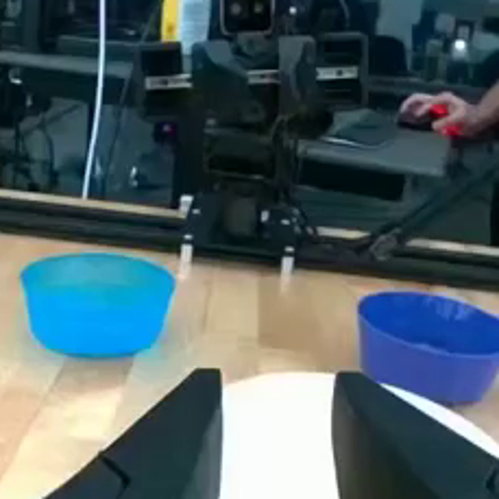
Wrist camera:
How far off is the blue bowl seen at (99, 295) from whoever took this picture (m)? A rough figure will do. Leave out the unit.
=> 0.52
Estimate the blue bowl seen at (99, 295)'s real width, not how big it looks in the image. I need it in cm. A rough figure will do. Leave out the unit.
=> 10
